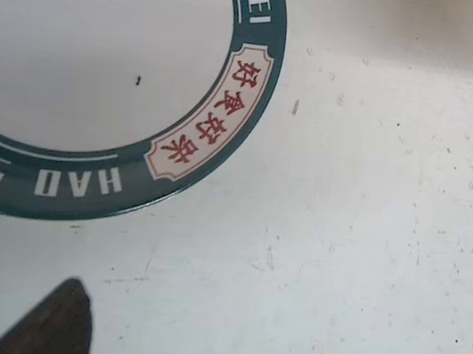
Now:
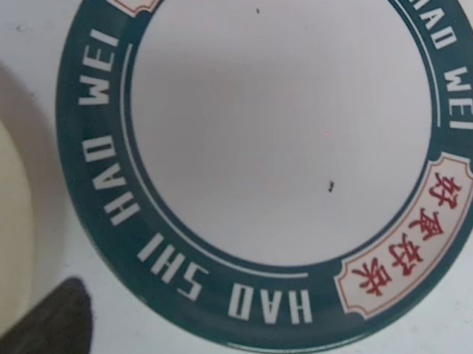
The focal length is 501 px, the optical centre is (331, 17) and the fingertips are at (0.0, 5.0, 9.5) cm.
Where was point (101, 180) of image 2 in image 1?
out of view
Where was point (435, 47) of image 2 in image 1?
out of view
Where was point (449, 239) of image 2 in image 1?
[249, 111]
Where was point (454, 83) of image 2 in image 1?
out of view
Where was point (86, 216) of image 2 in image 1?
out of view
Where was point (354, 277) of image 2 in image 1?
[163, 151]
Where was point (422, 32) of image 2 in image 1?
out of view
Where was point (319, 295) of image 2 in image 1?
[128, 169]
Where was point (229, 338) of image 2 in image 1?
[36, 212]
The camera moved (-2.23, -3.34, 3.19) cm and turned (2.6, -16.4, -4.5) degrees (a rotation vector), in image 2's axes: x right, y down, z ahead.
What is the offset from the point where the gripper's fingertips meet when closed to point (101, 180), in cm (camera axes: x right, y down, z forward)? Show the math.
Same point in image 1: out of view, so can't triangulate
Depth ≈ 17.8 cm
Right of the camera ≈ -8.2 cm
Down from the camera ≈ 5.4 cm
From the fingertips = (right, down, depth) - fingertips = (-8.2, 5.4, 17.8) - (0.0, 5.0, 9.5) = (-8.2, 0.4, 8.3) cm
Between the fingers? no
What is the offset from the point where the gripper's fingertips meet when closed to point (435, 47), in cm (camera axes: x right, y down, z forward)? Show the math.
Same point in image 1: out of view, so can't triangulate
Depth ≈ 24.4 cm
Right of the camera ≈ 5.1 cm
Down from the camera ≈ 1.3 cm
From the fingertips = (right, down, depth) - fingertips = (5.1, 1.3, 24.4) - (0.0, 5.0, 9.5) = (5.1, -3.7, 14.9) cm
Between the fingers? no
